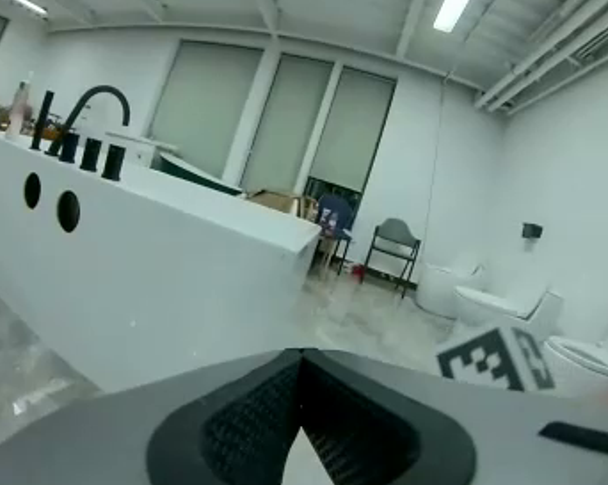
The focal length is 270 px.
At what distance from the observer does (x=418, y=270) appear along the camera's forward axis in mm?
3326

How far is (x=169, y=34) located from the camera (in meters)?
3.331

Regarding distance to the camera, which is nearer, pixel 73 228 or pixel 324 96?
pixel 73 228

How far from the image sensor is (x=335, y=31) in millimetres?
2873

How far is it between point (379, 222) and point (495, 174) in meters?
1.687

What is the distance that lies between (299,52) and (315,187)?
1.945m

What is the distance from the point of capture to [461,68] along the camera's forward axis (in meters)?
2.698

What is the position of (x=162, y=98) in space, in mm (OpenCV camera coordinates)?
(-2236, -2242, 3560)

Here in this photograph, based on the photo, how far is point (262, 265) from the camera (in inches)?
19.32

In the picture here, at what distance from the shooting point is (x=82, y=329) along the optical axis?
1.947ft

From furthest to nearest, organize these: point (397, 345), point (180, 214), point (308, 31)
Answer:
point (308, 31) > point (397, 345) > point (180, 214)

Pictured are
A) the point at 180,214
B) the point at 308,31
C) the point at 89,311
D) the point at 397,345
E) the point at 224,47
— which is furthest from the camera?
the point at 224,47

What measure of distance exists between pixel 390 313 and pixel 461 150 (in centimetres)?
236.7

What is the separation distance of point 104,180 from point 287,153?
318.0cm

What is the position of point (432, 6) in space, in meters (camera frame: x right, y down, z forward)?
(1.331, -2.346, 1.962)

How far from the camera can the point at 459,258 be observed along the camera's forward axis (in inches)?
111.33

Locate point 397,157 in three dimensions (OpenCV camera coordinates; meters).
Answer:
(1.190, -1.066, 3.192)

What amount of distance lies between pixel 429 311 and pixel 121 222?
8.943ft

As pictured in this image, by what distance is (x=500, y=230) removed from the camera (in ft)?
8.777

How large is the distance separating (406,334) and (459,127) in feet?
9.096

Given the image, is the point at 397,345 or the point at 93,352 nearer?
the point at 93,352

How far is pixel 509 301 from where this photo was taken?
171.8 centimetres
